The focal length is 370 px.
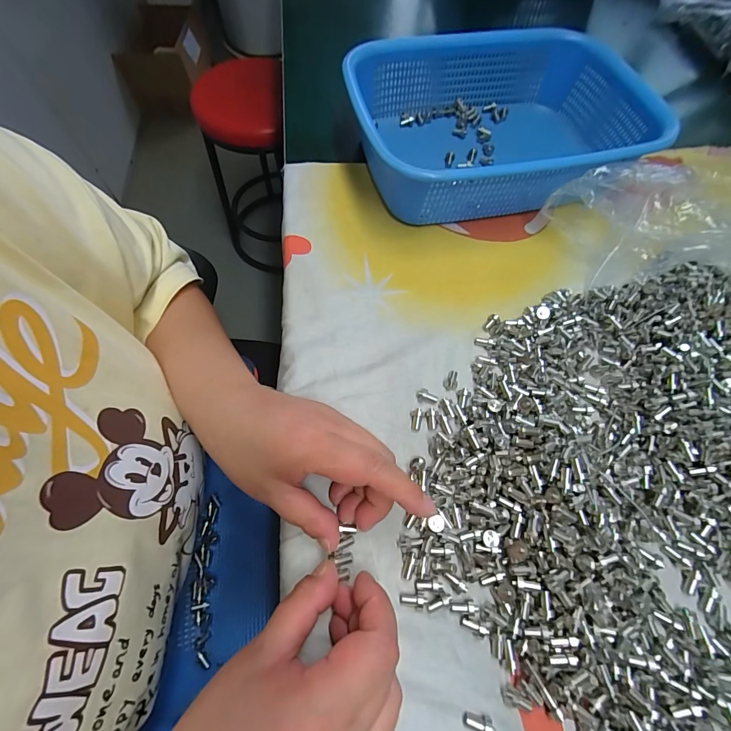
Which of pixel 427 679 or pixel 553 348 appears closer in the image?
pixel 427 679

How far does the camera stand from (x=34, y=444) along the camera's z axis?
17.0cm

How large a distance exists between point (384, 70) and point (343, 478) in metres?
0.409

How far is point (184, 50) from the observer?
181.7 centimetres

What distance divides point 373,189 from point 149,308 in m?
0.246

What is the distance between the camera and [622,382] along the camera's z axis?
11.31 inches

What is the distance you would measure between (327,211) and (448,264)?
13.6 centimetres

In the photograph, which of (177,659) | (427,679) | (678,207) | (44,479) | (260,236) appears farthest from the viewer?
(260,236)

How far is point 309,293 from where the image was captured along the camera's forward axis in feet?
1.037

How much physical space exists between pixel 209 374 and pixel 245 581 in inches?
9.75

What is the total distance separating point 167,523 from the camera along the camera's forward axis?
0.739ft

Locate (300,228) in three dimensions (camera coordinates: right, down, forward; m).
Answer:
(-0.062, -0.134, 0.354)

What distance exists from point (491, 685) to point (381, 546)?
0.304 ft

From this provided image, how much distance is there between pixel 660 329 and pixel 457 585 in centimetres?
25.6

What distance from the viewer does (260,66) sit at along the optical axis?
3.040ft

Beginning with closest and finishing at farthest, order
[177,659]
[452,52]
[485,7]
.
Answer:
[177,659], [452,52], [485,7]

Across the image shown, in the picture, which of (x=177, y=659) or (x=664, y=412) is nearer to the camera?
(x=664, y=412)

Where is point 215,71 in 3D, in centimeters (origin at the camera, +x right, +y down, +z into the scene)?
(-36.7, -72.2, 89.1)

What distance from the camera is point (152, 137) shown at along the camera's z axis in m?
1.747

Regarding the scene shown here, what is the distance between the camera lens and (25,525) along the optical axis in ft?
0.545

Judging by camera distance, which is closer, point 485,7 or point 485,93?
point 485,93

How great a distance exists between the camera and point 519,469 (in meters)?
0.241

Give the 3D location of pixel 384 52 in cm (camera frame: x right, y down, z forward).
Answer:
(2.0, -32.1, 37.1)
